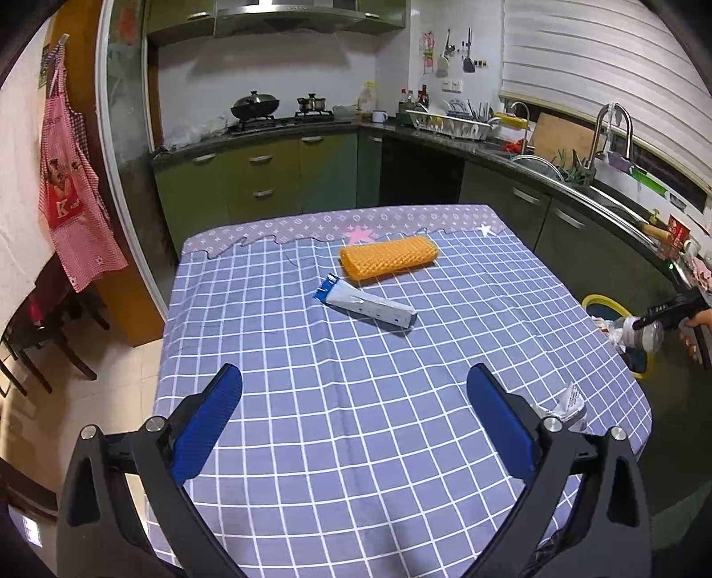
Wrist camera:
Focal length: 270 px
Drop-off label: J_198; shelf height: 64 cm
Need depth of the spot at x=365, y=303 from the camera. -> 31 centimetres
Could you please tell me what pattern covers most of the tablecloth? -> Most of the tablecloth has a grid of white lines forming squares.
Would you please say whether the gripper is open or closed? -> It is open.
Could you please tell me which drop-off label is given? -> The drop-off label is J_198.
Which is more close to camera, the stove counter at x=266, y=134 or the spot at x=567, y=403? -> The spot at x=567, y=403
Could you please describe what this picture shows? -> A gripper is held over a cloth-covered table with a few items on it, in a kitchen with green cabinets, a stove and a dark counter.
